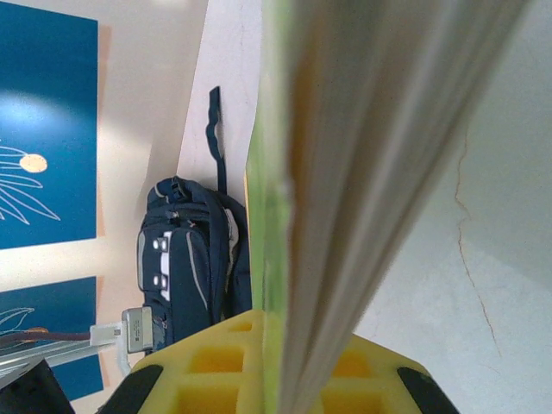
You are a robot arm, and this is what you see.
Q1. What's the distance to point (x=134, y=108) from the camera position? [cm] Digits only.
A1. 53.3

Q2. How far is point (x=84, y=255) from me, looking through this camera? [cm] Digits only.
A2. 69.4

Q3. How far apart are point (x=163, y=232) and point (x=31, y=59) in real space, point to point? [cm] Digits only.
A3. 27.7

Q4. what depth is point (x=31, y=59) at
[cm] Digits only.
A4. 43.0

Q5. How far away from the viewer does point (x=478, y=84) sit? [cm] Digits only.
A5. 17.7

